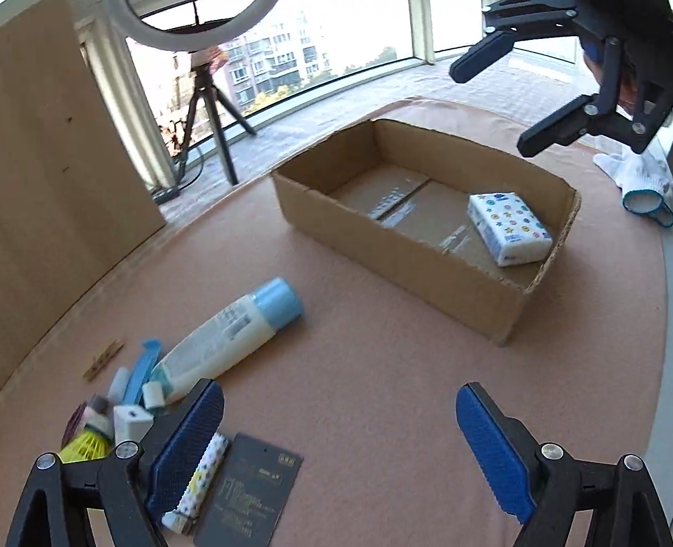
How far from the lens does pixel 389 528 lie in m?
0.141

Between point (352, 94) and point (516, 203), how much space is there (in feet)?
1.878

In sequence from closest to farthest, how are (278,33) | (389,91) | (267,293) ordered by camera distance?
(267,293)
(278,33)
(389,91)

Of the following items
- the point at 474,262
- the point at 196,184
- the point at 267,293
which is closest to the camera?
the point at 267,293

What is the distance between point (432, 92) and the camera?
63.8 centimetres

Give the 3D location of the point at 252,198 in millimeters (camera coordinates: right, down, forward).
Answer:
(-106, -96, 397)

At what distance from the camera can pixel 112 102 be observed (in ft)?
1.178

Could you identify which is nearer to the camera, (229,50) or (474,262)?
(474,262)

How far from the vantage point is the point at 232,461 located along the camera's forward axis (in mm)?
181

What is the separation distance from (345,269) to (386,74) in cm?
77.3

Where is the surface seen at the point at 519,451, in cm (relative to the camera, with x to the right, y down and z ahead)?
(4.6, 4.4, 6.3)

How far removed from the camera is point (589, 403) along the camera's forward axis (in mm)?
162

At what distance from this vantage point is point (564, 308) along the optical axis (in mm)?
218

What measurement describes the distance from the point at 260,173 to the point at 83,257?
278mm

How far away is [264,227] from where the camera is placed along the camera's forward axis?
1.148 feet

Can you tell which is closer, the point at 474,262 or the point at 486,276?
the point at 486,276

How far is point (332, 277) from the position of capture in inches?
11.10

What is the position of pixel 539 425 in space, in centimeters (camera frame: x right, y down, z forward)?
(13.3, 9.7, 16.3)

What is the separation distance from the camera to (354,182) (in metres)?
0.378

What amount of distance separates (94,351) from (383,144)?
0.419 meters

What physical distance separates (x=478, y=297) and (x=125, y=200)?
416mm

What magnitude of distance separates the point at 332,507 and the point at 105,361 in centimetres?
25.0
